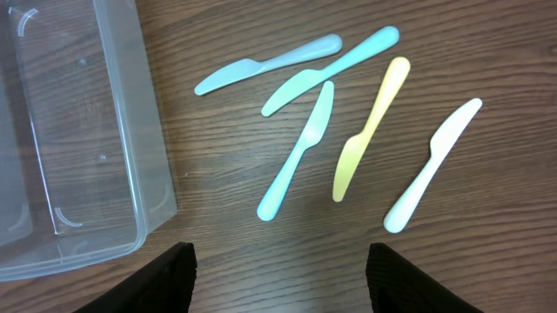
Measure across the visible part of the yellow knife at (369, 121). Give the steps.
Physical span: about 16.7 cm
Opposite edges: (332, 193), (403, 58)
Apparent span = sqrt((403 - 332)^2 + (193 - 58)^2) = 153 px
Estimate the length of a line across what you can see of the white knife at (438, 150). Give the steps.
Physical span: about 16.7 cm
Opposite edges: (388, 230), (470, 100)
Apparent span = sqrt((470 - 388)^2 + (230 - 100)^2) = 154 px
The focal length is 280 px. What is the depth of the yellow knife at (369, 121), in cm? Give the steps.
Distance = focal length * physical span / apparent span = 280 * 16.7 / 153 = 30.6 cm
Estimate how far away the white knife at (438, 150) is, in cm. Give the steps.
Distance = focal length * physical span / apparent span = 280 * 16.7 / 154 = 30.4 cm
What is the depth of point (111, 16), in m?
0.250
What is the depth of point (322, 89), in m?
0.318
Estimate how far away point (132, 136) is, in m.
0.245
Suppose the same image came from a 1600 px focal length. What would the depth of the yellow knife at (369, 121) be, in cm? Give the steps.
Distance = focal length * physical span / apparent span = 1600 * 16.7 / 153 = 174.6 cm
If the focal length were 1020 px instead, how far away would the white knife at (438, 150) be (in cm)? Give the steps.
Distance = focal length * physical span / apparent span = 1020 * 16.7 / 154 = 110.6 cm
